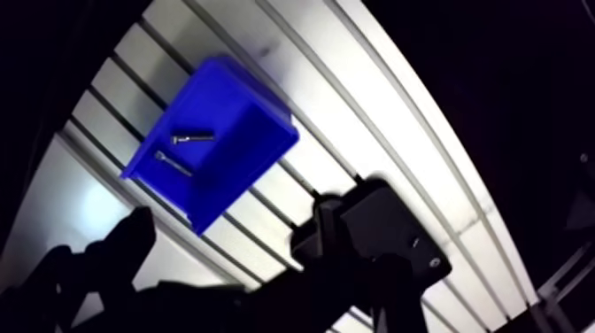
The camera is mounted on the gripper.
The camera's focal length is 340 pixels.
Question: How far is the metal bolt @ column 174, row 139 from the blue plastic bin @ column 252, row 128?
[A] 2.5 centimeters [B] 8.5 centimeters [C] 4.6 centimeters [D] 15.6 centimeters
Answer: B

